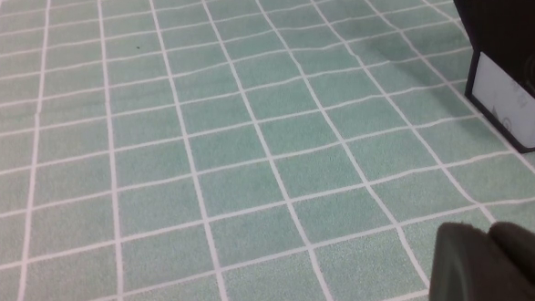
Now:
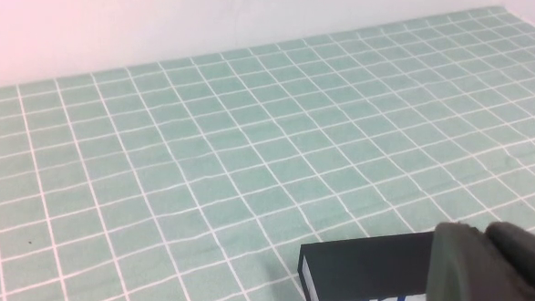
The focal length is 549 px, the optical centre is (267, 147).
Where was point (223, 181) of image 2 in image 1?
[357, 2]
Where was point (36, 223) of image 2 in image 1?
[145, 33]
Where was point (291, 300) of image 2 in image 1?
[448, 104]
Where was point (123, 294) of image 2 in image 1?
[239, 91]
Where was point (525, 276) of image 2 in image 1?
on the gripper
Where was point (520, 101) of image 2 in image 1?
out of view
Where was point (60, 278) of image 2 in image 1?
[169, 76]
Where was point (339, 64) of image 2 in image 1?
out of view
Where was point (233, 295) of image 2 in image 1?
[372, 98]
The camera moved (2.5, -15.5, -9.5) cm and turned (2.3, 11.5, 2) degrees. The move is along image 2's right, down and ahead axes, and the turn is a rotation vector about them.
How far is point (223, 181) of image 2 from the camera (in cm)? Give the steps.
In image 1: (357, 2)
Lens distortion: small
Without the rotation = (357, 2) rotated by (-2.3, -11.5, -2) degrees = (241, 26)
Shift in y = 26 - 181 = -155 px
Pixels from centre = 26 - 147 = -121 px
Depth = (focal length × move down - pixels from centre × move ahead) / shift = (549 × (-15.5) - (-121) × (-9.5)) / (-155) = (-8509.5 - 1149.5) / (-155) = -9659 / (-155) = 62.3 cm
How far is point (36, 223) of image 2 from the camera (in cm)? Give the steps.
In image 1: (145, 33)
Lens distortion: small
Without the rotation = (145, 33) rotated by (-2.3, -11.5, -2) degrees = (20, 55)
Shift in y = 55 - 223 = -168 px
Pixels from centre = 55 - 147 = -92 px
Depth = (focal length × move down - pixels from centre × move ahead) / shift = (549 × (-15.5) - (-92) × (-9.5)) / (-168) = (-8509.5 - 874) / (-168) = -9383.5 / (-168) = 55.9 cm
